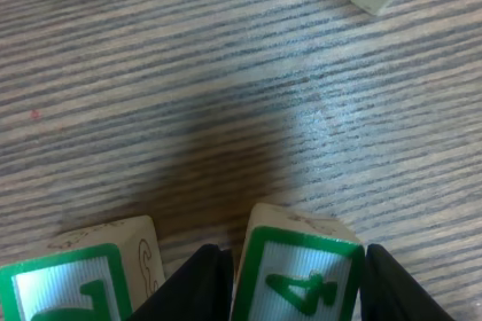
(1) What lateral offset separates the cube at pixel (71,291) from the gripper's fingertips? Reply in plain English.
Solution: My estimate is 5.1 cm to the left.
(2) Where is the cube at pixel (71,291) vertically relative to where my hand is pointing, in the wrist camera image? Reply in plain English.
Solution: Moving 0.2 cm down aligns it.
